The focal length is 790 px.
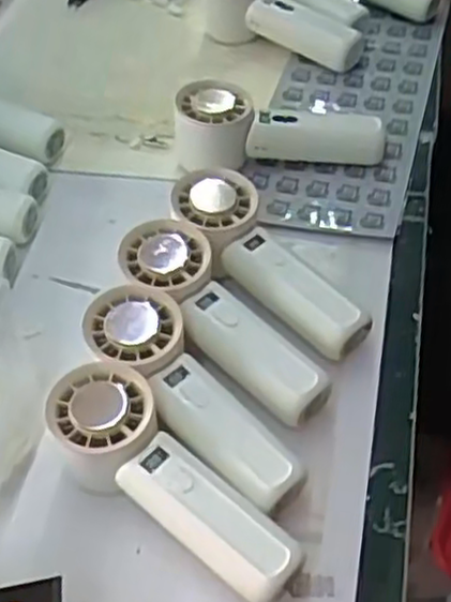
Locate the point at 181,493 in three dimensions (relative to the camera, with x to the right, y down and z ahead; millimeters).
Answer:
(-22, 97, 393)

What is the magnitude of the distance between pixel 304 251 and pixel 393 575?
24.5 centimetres

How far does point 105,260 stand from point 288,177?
0.159m

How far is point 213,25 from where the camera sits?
30.93 inches

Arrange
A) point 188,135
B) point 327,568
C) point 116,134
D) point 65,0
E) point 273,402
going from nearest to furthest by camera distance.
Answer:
point 327,568
point 273,402
point 188,135
point 116,134
point 65,0

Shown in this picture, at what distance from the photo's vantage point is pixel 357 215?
0.589 meters

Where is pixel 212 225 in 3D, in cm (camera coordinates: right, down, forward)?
(-0.8, -4.8, 51.7)

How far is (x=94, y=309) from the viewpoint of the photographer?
18.31 inches

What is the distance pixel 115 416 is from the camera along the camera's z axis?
410 millimetres

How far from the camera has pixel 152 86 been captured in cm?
76.6

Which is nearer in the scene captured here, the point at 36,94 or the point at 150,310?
the point at 150,310

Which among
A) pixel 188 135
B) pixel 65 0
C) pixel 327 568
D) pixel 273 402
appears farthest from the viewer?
pixel 65 0

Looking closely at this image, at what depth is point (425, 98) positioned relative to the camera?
0.700m

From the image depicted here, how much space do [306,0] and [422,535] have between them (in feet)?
2.658

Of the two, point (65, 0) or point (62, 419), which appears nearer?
point (62, 419)

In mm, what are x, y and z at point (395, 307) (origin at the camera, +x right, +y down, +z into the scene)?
(112, 5, 522)

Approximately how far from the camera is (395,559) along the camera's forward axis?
405 millimetres

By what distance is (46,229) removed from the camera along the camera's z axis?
59.8cm

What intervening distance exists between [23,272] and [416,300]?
0.278 m

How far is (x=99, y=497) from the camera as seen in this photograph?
0.433 meters

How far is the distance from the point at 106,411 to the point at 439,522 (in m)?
0.931

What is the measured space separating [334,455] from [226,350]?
88 mm
